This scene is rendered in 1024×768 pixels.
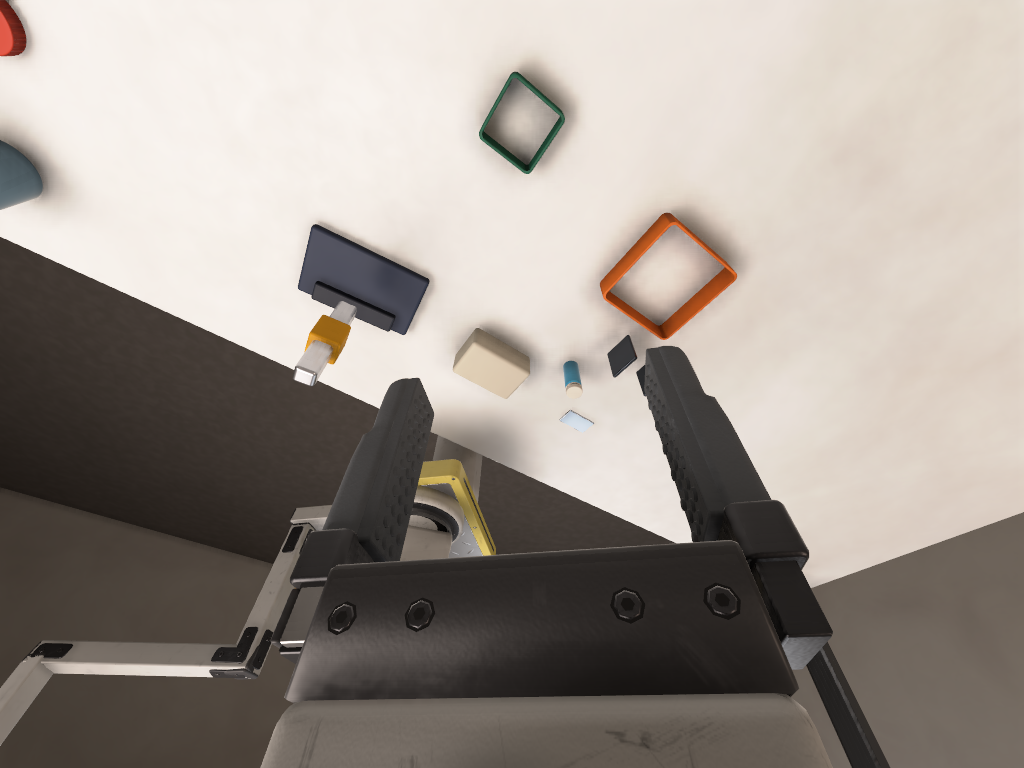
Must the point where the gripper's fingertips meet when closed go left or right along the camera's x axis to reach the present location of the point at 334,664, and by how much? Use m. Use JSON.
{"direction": "left", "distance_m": 0.033}

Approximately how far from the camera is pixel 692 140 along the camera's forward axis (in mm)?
402

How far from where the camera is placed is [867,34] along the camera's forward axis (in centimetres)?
34.8

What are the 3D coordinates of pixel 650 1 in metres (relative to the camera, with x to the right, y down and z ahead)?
(0.114, -0.315, 0.338)

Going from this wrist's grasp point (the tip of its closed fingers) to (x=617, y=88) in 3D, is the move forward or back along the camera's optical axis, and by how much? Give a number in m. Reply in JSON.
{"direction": "forward", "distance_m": 0.246}

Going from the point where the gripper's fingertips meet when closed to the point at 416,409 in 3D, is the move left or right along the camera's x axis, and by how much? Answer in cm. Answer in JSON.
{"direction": "left", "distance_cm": 3.5}

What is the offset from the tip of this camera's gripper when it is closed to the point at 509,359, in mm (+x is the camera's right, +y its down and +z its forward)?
(-10, -32, 408)

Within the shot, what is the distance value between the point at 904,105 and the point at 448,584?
56.7 centimetres

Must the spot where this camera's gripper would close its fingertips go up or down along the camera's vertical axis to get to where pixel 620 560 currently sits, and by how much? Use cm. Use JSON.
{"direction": "down", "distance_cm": 2.8}

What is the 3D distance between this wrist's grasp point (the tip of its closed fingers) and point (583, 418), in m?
0.53

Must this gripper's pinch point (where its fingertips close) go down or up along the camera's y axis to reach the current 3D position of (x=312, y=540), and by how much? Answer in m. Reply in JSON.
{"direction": "down", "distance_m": 0.033}

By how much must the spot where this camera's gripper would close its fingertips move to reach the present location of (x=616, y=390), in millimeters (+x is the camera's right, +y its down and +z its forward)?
(150, 10, 484)

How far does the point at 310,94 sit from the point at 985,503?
125.9cm

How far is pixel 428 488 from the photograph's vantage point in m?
0.56

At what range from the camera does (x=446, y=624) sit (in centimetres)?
6.2

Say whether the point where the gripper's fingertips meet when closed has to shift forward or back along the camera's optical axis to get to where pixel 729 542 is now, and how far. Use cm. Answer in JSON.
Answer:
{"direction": "back", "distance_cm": 6.7}

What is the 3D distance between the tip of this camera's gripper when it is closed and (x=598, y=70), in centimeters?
37.5

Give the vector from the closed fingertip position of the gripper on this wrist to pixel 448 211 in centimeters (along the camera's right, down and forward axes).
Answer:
(-7.6, -18.9, 32.1)

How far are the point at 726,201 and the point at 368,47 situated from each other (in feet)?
1.24

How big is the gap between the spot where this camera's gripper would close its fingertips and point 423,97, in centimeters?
37.9
